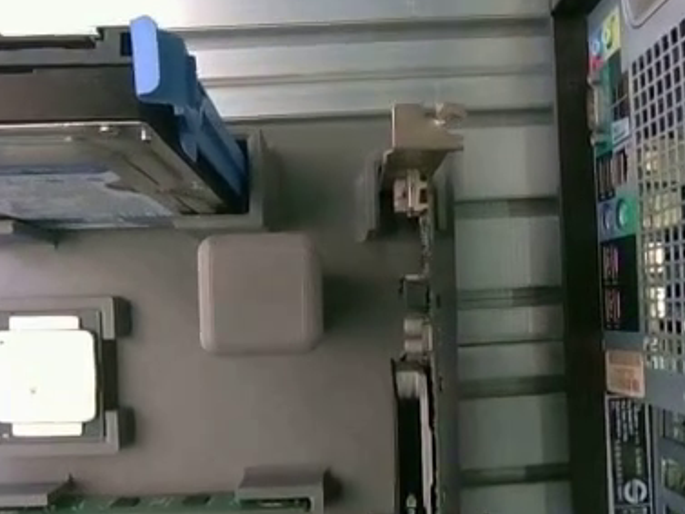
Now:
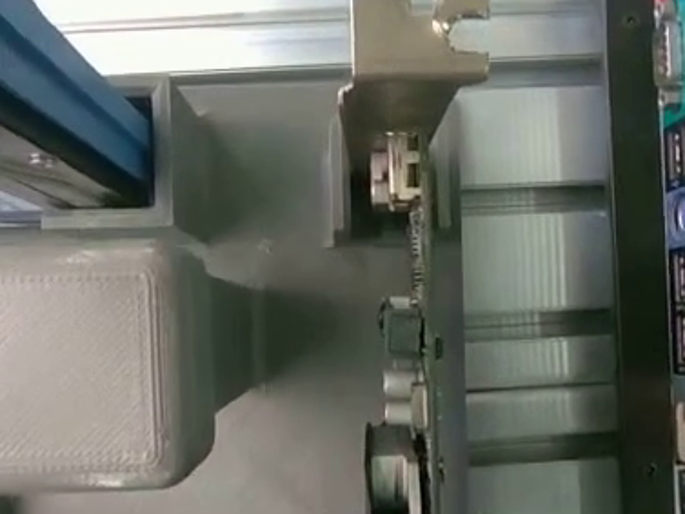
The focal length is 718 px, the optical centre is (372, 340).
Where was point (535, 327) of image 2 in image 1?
[508, 300]
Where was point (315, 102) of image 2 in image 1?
[349, 139]
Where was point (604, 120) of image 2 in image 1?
[556, 152]
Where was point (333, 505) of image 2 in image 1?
[363, 426]
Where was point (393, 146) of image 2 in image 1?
[410, 177]
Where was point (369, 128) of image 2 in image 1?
[397, 168]
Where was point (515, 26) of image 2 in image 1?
[492, 83]
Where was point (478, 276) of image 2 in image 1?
[467, 263]
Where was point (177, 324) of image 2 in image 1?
[314, 272]
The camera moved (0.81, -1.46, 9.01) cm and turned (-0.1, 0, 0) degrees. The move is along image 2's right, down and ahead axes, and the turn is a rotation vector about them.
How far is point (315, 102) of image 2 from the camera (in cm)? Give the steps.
In image 1: (349, 139)
Lens distortion: small
Corrected for the turn = (349, 139) rotated by (0.1, 0, 0) degrees = (349, 138)
Parallax in y = 138 - 102 = 36 px
Pixels from centre = 138 - 340 = -202 px
Depth = (focal length * move down - pixels from centre * move ahead) / parallax = (718 * (-1.46) - (-202) * 9.01) / 36 = (-1048.28 - (-1820.02)) / 36 = 771.74 / 36 = 21.4 cm
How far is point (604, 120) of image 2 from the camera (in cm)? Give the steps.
In image 1: (556, 152)
Lens distortion: small
Corrected for the turn = (556, 152) rotated by (0.1, 0, 0) degrees = (556, 151)
Parallax in x = 556 - 604 = -48 px
Pixels from centre = 556 - 372 = 184 px
Depth = (focal length * move right - pixels from centre * move ahead) / parallax = (718 * 0.81 - 184 * 9.01) / (-48) = (581.58 - 1657.84) / (-48) = -1076.26 / (-48) = 22.4 cm
